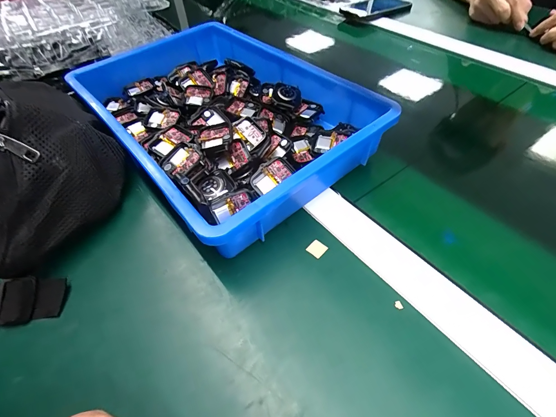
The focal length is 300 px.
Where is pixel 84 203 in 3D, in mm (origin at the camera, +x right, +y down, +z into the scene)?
(-191, -5, 296)

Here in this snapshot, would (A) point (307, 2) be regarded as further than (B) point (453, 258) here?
Yes

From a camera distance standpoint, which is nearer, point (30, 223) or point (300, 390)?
point (300, 390)

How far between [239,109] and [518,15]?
0.574 meters

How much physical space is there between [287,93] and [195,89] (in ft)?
0.422

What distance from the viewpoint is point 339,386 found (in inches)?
8.33

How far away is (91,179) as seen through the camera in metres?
0.306

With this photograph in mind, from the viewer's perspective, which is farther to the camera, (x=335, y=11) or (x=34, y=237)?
(x=335, y=11)

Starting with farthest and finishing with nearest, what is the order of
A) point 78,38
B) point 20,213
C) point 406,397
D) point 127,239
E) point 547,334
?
point 78,38 → point 127,239 → point 20,213 → point 547,334 → point 406,397

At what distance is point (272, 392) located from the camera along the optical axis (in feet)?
0.704

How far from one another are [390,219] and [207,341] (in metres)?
0.211

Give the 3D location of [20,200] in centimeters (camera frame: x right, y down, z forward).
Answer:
(-22.3, -0.7, 26.1)

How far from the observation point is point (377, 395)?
20.8cm

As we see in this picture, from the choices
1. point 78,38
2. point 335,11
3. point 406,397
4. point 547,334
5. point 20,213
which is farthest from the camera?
point 335,11

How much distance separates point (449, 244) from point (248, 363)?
0.696ft

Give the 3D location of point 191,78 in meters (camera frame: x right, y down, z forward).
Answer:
(-0.122, -0.185, 0.428)

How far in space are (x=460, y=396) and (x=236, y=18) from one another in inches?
51.97

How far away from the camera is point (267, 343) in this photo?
235mm

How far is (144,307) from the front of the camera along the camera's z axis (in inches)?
10.49

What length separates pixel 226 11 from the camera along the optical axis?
43.42 inches

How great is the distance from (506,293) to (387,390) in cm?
13.6

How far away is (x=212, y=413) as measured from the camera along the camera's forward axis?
0.690ft

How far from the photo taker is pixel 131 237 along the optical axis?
12.27 inches
